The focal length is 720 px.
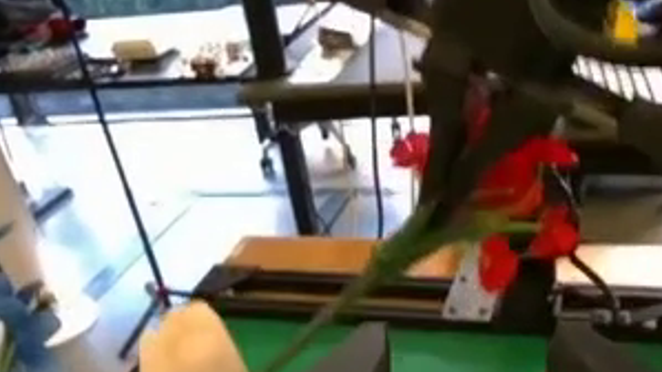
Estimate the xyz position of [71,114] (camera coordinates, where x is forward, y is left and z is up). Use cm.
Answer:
(433.4, 146.9, 40.5)

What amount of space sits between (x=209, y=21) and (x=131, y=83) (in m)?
0.54

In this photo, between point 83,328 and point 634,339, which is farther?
point 83,328

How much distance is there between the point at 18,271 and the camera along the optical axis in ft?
8.32

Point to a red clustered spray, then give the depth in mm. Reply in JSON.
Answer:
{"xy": [512, 189], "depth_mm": 329}

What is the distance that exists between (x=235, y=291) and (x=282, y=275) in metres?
0.06

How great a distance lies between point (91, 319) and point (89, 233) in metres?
0.72

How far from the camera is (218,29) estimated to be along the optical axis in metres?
2.52

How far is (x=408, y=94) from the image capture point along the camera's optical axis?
3.323 ft

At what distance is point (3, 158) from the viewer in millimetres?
2400

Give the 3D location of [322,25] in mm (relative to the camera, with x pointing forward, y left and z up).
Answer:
(1273, 11, 277)

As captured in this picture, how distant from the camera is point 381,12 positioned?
33.1cm

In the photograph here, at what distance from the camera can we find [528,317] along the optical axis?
27.78 inches

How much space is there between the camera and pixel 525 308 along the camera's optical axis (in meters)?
0.71

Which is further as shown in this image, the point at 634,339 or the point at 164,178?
the point at 164,178

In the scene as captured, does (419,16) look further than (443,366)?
No

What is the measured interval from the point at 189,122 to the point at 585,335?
14.051ft

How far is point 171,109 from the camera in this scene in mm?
4226
